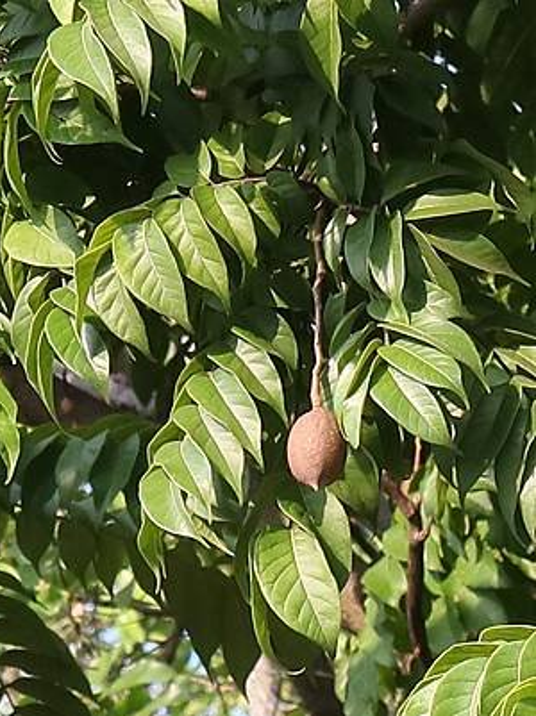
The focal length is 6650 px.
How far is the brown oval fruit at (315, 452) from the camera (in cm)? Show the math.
Edges: (316, 406), (316, 489)
Physical size: about 6.2 cm
Size in the image = 489 - 406 = 83 px
Depth = focal length * physical size / size in the image = 6650 * 6.2 / 83 = 496.7 cm
